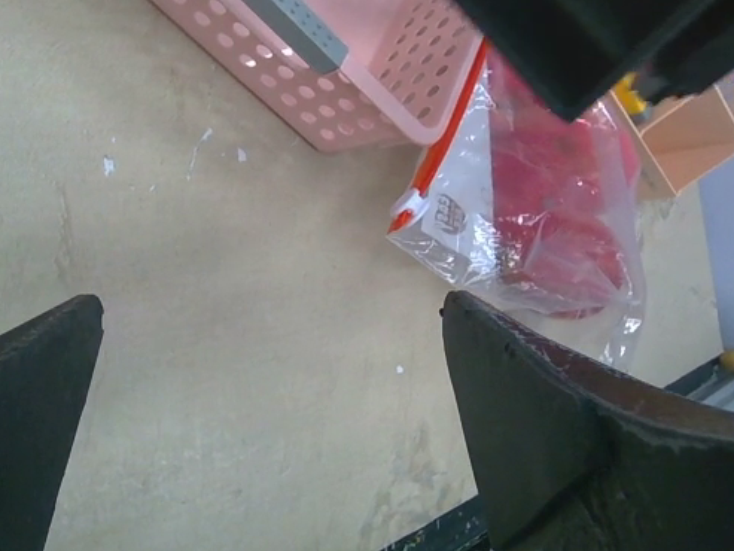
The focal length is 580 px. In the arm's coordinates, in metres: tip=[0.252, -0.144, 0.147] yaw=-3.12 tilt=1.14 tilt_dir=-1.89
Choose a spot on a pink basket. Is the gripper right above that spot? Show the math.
Pink basket: pixel (319, 37)
Going straight down, the gripper lands at: (102, 311)
Error right in the image ≈ 0.052 m
Error up in the image ≈ 0.109 m
Image right, in the arm's axes = (cos(yaw), sin(yaw)) = (cos(-3.12), sin(-3.12)) = (-1.000, -0.022)
Image up, in the arm's axes = (-sin(yaw), cos(yaw)) = (0.022, -1.000)
Move = error right * image right + error up * image up = 0.052 * (-1.000, -0.022) + 0.109 * (0.022, -1.000) = (-0.050, -0.110) m
Goal = tip + move = (0.252, -0.144) + (-0.050, -0.110) = (0.202, -0.254) m
Length of the move = sqrt((-0.050)^2 + (-0.110)^2) = 0.121 m
Lined up (within 0.02 m)? 0.121 >= 0.02, so no
